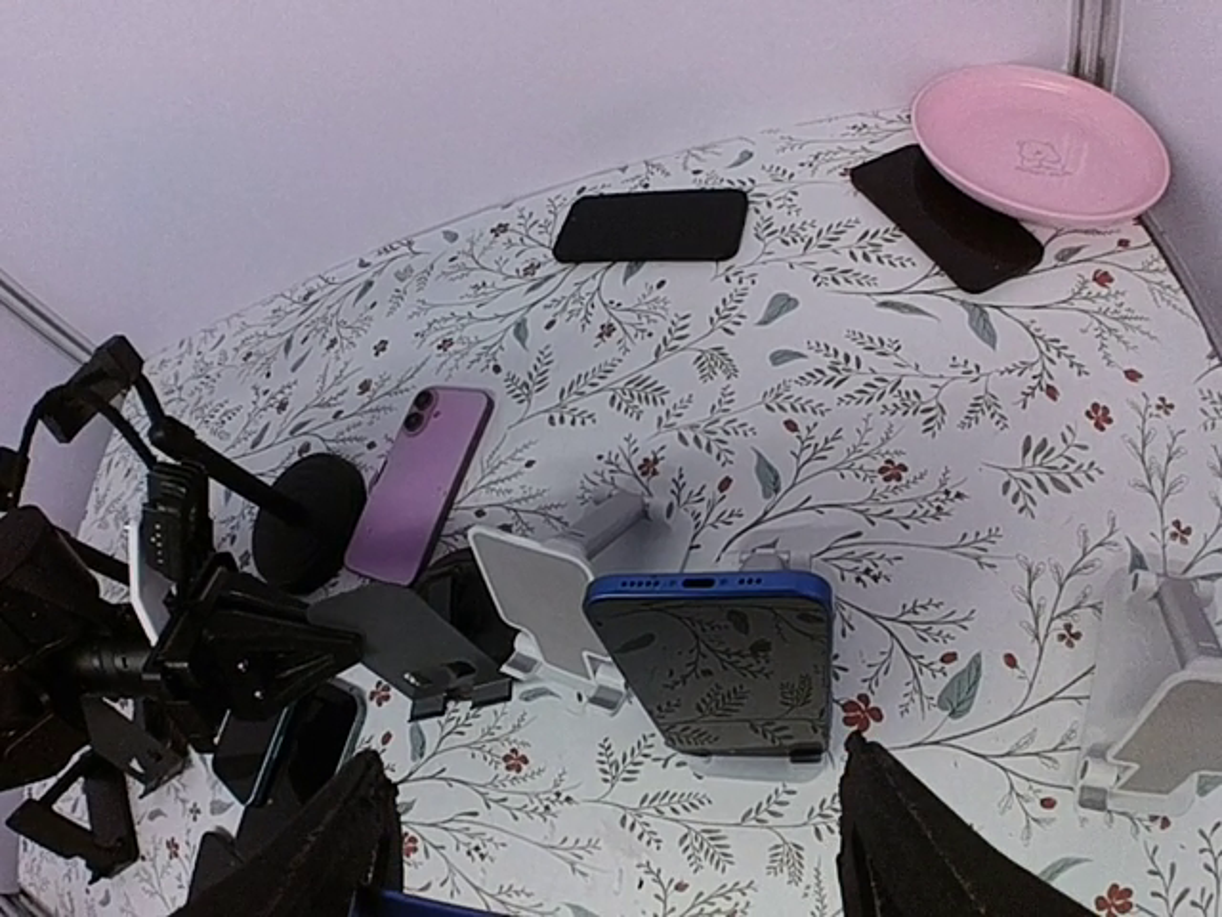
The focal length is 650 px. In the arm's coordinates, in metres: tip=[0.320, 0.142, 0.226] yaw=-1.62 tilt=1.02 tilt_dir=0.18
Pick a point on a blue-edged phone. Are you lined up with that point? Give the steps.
Blue-edged phone: pixel (722, 654)
Spot straight below the gripper: (787, 791)
Offset right in the image: about -0.001 m
Offset up in the image: about 0.042 m
Image right, in the arm's axes = (cos(yaw), sin(yaw)) = (cos(-1.62), sin(-1.62)) = (-0.049, -0.999)
Image up, in the arm's axes = (-sin(yaw), cos(yaw)) = (0.999, -0.049)
Move = offset right * image right + offset up * image up = -0.001 * (-0.049, -0.999) + 0.042 * (0.999, -0.049) = (0.042, -0.001) m
Target = tip + move = (0.320, 0.142) + (0.042, -0.001) = (0.362, 0.141) m
Length of the move = sqrt(0.042^2 + (-0.001)^2) = 0.042 m
Lined up (within 0.02 m)? 0.042 >= 0.02, so no
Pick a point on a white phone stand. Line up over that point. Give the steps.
White phone stand: pixel (1152, 730)
Spot straight below the gripper: (787, 791)
Offset right in the image: about 0.153 m
Offset up in the image: about -0.007 m, ignoring height (the point only appears above the landing spot because of the viewpoint)
Image right, in the arm's axes = (cos(yaw), sin(yaw)) = (cos(-1.62), sin(-1.62)) = (-0.049, -0.999)
Image up, in the arm's axes = (-sin(yaw), cos(yaw)) = (0.999, -0.049)
Move = offset right * image right + offset up * image up = 0.153 * (-0.049, -0.999) + (-0.007) * (0.999, -0.049) = (-0.014, -0.153) m
Target = tip + move = (0.320, 0.142) + (-0.014, -0.153) = (0.306, -0.011) m
Length of the move = sqrt((-0.014)^2 + (-0.153)^2) = 0.154 m
Already lined up (within 0.02 m)? 0.154 >= 0.02, so no
